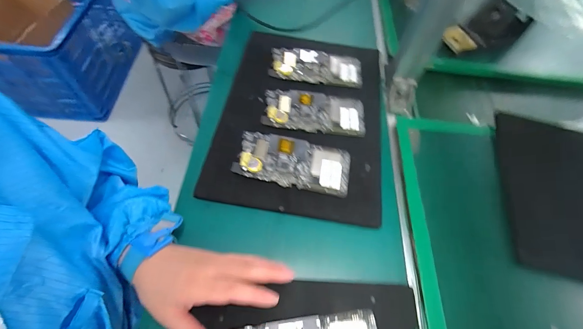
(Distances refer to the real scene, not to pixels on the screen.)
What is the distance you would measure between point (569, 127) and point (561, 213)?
16.7cm

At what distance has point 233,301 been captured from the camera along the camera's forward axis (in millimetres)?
254

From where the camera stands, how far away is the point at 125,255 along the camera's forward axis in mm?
291

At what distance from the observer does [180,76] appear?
1135mm

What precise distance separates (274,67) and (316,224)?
0.27 m

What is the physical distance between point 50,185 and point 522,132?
0.60 meters

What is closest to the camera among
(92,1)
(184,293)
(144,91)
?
(184,293)

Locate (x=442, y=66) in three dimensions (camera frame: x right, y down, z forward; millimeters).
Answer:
(272, -176, 508)

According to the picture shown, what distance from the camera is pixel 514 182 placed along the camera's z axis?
41.2cm

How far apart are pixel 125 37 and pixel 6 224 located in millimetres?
1528

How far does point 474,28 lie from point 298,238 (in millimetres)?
531

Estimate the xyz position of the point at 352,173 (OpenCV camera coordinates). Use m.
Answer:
(0.087, 0.012, 0.400)

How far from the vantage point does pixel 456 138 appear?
0.43 m

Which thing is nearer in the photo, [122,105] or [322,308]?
[322,308]

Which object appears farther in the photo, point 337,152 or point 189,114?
point 189,114

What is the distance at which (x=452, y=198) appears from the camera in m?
0.40

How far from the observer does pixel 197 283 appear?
0.861 ft

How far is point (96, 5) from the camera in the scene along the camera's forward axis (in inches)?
55.88

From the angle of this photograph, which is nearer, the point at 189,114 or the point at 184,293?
the point at 184,293

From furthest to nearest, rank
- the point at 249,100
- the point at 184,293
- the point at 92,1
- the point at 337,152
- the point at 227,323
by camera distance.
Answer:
the point at 92,1
the point at 249,100
the point at 337,152
the point at 227,323
the point at 184,293

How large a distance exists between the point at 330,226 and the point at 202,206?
17.1 cm

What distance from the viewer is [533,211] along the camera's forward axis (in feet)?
1.29

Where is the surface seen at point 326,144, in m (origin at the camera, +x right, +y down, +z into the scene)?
(0.052, -0.029, 0.414)
